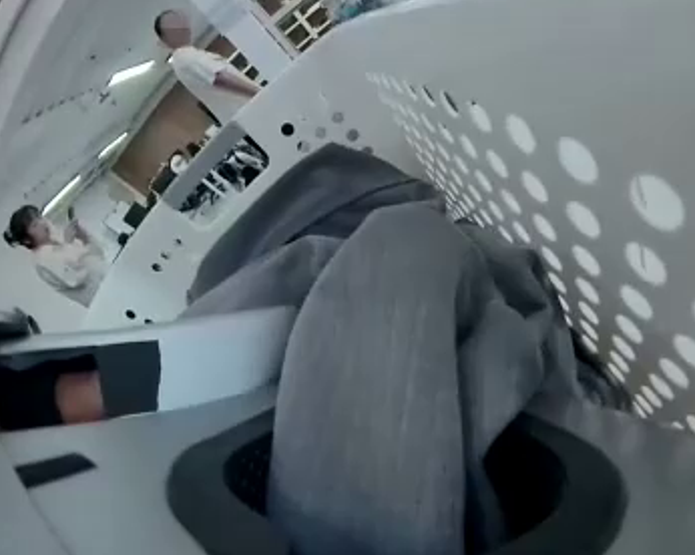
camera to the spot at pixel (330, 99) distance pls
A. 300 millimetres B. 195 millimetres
B
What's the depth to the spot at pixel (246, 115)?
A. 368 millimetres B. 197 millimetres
B
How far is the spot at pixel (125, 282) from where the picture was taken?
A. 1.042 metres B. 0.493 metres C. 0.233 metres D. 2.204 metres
C
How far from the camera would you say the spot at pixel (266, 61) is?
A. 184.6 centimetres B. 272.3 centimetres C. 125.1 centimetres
A
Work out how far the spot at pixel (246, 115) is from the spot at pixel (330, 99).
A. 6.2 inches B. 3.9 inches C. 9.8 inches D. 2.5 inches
D
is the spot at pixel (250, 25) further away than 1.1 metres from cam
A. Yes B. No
A
